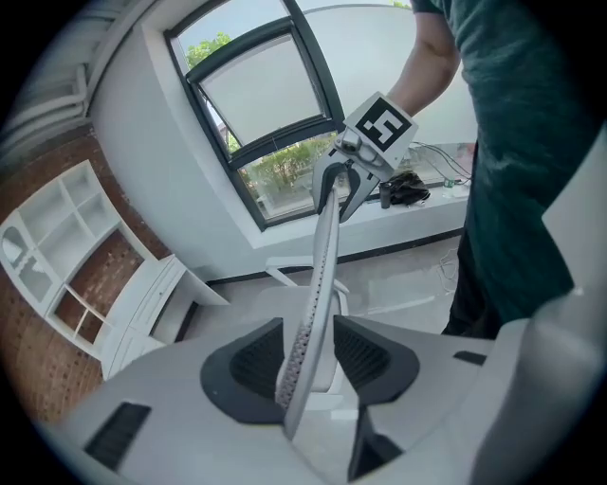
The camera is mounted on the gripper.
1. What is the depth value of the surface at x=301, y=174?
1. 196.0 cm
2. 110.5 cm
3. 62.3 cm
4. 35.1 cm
2
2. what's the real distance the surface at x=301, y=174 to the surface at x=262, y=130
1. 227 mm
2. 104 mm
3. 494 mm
3
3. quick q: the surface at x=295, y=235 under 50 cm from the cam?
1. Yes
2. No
2
